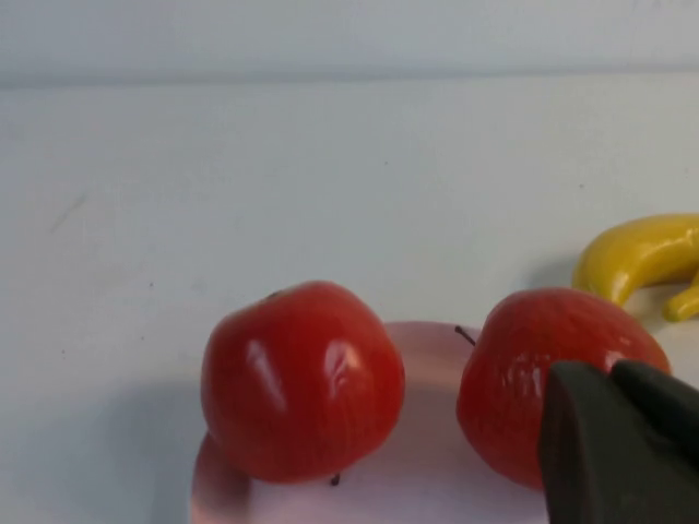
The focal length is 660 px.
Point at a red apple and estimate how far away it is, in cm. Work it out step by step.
Pixel: (537, 328)
Endpoints: (469, 440), (616, 307)
Size in pixels = sqrt((616 - 469)**2 + (440 - 307)**2) = 198 px
True size ~ 6.9 cm
Distance = focal length * true size / size in pixels = 660 * 6.9 / 198 = 23.0 cm
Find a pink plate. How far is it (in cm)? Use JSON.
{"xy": [426, 477], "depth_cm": 27.6}
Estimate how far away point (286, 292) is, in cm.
24.4
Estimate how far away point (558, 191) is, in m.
0.478
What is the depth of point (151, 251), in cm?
42.7
